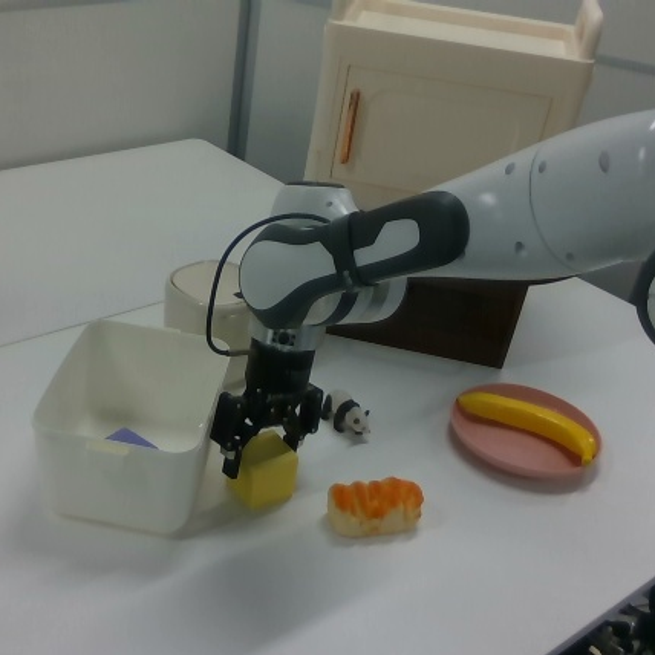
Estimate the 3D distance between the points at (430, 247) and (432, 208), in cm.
3.0
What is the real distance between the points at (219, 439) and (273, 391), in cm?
8.2
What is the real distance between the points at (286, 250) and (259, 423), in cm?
26.7
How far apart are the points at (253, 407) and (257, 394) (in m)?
0.016
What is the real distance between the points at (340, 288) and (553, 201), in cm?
19.8
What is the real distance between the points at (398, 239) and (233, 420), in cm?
34.4
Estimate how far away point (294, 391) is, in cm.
104.2
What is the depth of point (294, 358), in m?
1.024
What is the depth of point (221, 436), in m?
1.053
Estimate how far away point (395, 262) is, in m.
0.772
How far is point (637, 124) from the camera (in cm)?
65.6
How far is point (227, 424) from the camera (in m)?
1.037
